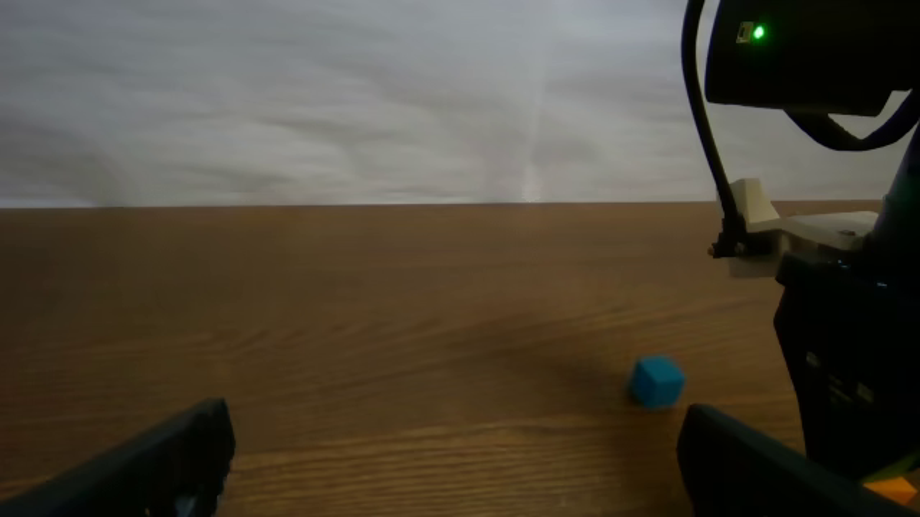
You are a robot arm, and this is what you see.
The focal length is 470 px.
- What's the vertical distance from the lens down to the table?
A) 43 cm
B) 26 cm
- B
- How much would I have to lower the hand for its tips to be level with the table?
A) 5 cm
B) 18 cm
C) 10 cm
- B
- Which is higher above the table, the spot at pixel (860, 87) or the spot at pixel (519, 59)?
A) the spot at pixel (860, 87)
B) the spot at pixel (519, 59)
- A
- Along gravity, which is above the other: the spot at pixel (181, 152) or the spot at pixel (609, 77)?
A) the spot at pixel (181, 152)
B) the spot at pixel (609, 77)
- B
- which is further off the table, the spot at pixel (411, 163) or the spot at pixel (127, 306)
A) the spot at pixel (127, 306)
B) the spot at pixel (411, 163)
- B
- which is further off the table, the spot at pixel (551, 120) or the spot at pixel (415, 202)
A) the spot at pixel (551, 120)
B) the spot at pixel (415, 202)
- A
